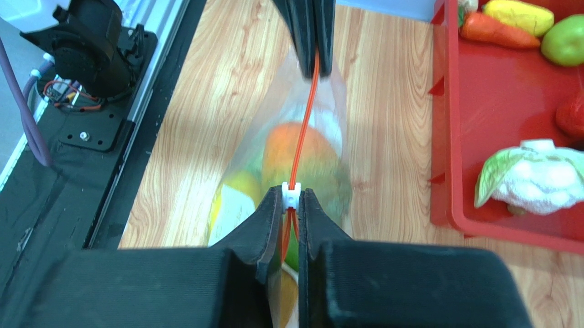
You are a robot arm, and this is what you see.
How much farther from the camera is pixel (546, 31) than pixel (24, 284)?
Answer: 159 millimetres
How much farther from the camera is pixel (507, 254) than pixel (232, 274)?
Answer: 353 millimetres
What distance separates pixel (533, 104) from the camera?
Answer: 472 millimetres
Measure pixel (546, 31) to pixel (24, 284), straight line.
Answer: 832 millimetres
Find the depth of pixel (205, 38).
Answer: 466 millimetres
